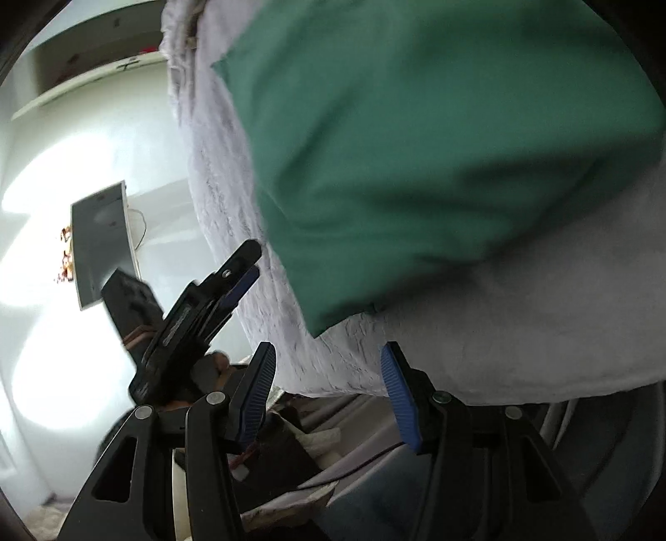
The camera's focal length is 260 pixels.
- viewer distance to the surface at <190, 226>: 138.9 centimetres
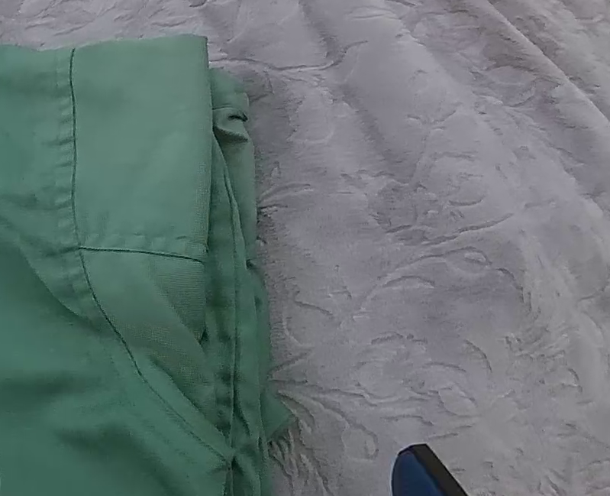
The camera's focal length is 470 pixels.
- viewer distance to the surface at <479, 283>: 23.0 centimetres
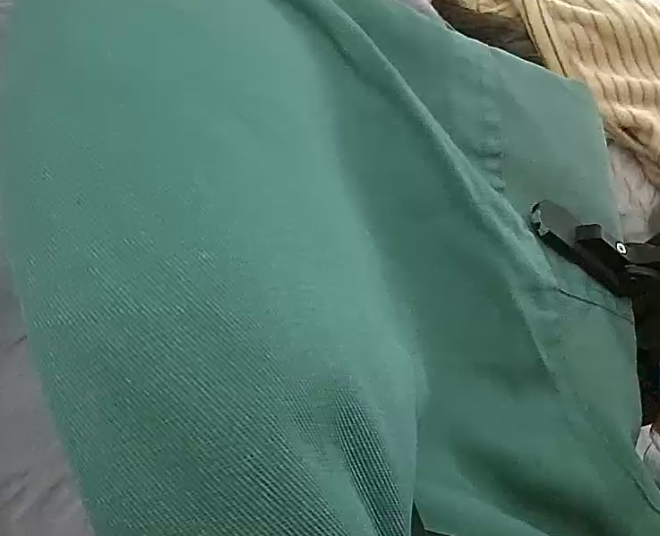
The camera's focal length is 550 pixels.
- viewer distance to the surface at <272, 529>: 6.7 centimetres
